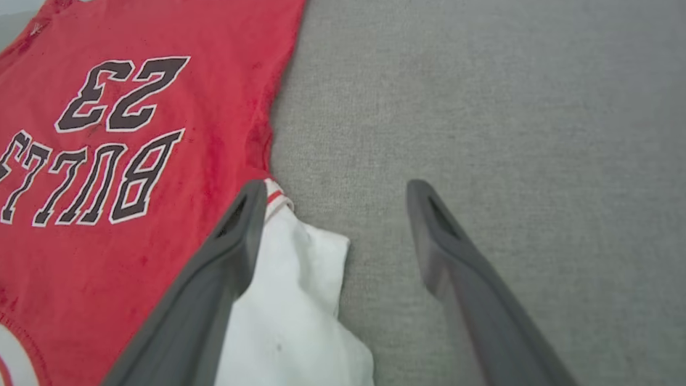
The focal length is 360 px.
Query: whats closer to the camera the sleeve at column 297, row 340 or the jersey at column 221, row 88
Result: the sleeve
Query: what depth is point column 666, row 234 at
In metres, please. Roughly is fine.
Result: roughly 0.18 m
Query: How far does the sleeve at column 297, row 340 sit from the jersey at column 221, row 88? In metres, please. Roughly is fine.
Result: roughly 0.19 m
